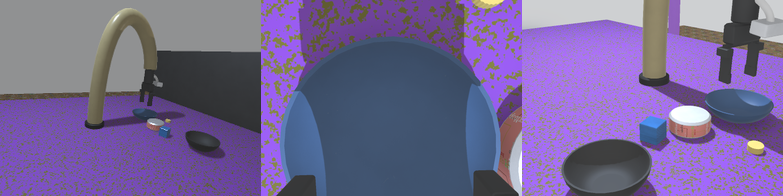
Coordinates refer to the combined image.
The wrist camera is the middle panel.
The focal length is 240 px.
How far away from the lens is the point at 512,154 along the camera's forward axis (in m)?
0.163

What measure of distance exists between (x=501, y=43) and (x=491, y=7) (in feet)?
0.096

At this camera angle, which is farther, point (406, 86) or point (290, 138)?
point (406, 86)

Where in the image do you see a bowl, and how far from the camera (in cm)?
[389,122], 18.9 cm

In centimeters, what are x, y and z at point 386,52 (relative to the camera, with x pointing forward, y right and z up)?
(16.3, -0.3, 3.1)

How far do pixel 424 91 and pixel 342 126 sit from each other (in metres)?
0.070

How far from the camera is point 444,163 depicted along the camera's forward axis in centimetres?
18.8

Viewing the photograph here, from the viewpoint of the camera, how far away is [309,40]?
0.611ft

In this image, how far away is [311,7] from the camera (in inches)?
7.23

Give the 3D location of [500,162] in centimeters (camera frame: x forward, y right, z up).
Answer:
(17.8, 8.2, -4.8)

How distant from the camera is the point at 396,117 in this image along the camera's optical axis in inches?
7.42

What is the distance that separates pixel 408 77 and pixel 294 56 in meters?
0.091

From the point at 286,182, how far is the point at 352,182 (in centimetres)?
5.7

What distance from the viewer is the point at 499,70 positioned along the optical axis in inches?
7.42

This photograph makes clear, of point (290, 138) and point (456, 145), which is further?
point (456, 145)

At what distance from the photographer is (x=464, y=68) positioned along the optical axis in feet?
0.497

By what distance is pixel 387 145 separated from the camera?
191 millimetres
